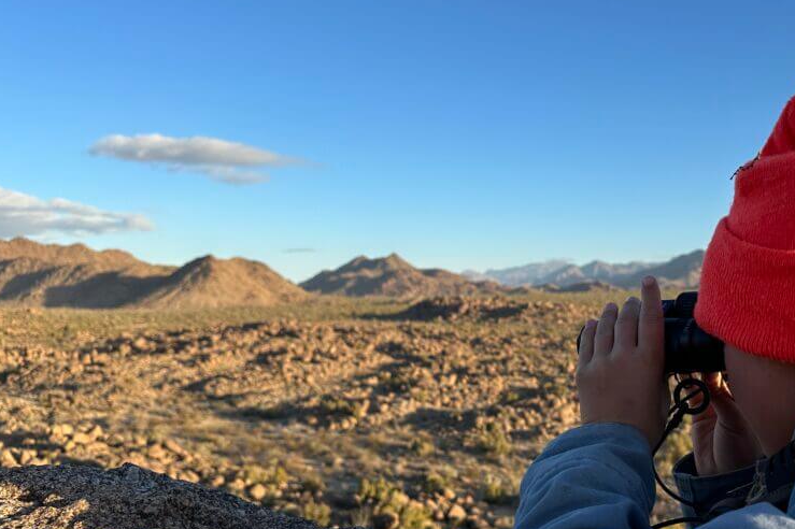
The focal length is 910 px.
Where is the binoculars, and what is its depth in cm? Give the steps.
Location: (685, 340)
Opposite edges: (581, 328), (724, 362)
Apparent span = sqrt((724 - 581)^2 + (362 - 328)^2) = 147 px
True span: about 12.2 cm
Depth = focal length * true span / apparent span = 910 * 12.2 / 147 = 75.5 cm
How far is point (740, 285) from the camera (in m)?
0.668
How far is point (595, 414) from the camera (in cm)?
76.1
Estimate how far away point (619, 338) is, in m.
0.765
